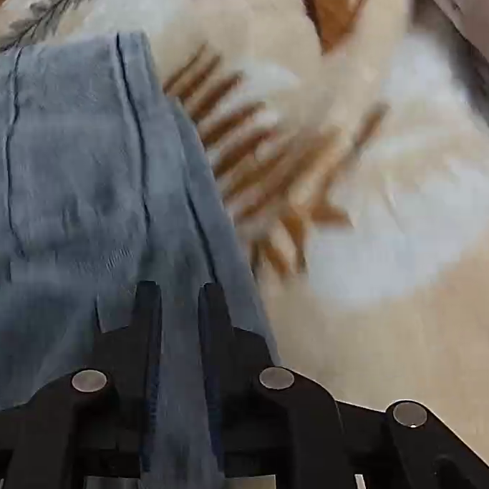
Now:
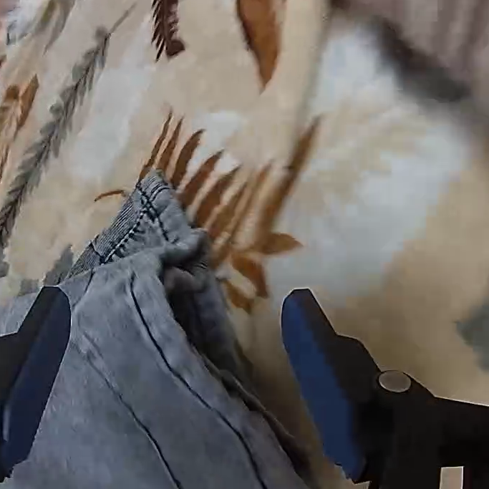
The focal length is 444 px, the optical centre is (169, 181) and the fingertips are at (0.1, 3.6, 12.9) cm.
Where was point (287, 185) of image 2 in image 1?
[349, 158]
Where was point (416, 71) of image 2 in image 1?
[487, 97]
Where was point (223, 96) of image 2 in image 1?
[273, 49]
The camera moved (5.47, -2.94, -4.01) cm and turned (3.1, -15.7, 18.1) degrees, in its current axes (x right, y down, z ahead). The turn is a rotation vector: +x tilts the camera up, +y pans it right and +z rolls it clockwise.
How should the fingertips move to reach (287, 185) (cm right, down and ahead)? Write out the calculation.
Match in image 1: (349, 158)
Lens distortion: large, but it mostly cancels out here
Corrected for the turn = (349, 158) rotated by (-3.1, 15.7, -18.1) degrees = (493, 95)
Shift in x = 493 - 287 = 206 px
Pixels from centre = 493 - 169 = 324 px
Depth = (focal length × move right - pixels from centre × move ahead) / shift = (444 × 5.47 - 324 × (-4.01)) / 206 = (2428.68 - (-1299.24)) / 206 = 3727.92 / 206 = 18.1 cm
Right of the camera = (x - centre x) × depth / focal length = (287 - 169) × 18.1 / 444 = 4.8 cm
Down from the camera = (y - centre y) × depth / focal length = (185 - 181) × 18.1 / 444 = 0.2 cm
From the fingertips = (right, down, depth) - fingertips = (4.8, 0.2, 18.1) - (0.1, 3.6, 12.9) = (4.7, -3.4, 5.2) cm
Between the fingers? no
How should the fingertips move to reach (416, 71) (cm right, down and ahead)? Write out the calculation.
Match in image 1: (487, 97)
Lens distortion: too large to triangulate
Depth ≈ 14.9 cm
Right of the camera ≈ 9.6 cm
Down from the camera ≈ -4.3 cm
From the fingertips = (right, down, depth) - fingertips = (9.6, -4.3, 14.9) - (0.1, 3.6, 12.9) = (9.5, -7.9, 2.0) cm
Between the fingers? no
